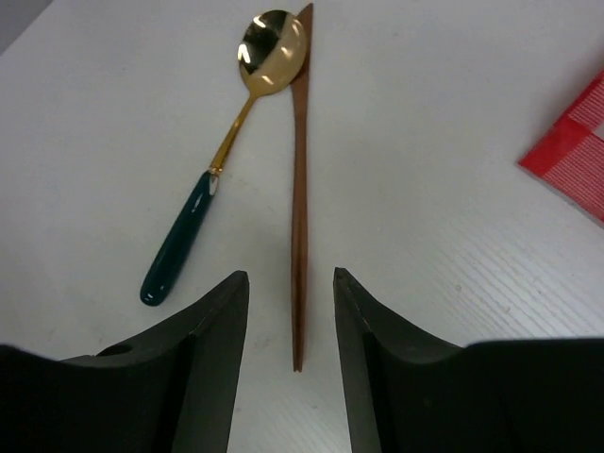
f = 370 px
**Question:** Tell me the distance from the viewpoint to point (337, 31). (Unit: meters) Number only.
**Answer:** 0.217

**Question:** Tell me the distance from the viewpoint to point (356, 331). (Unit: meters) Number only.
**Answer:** 0.085

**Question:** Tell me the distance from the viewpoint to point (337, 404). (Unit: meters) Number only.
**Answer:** 0.189

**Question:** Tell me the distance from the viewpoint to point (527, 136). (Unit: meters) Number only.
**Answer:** 0.188

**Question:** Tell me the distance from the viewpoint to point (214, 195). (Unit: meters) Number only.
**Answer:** 0.218

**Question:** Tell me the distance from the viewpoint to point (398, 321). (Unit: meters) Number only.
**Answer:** 0.090

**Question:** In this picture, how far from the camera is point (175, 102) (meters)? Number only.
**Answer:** 0.232

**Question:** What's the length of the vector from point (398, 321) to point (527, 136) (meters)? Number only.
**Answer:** 0.151

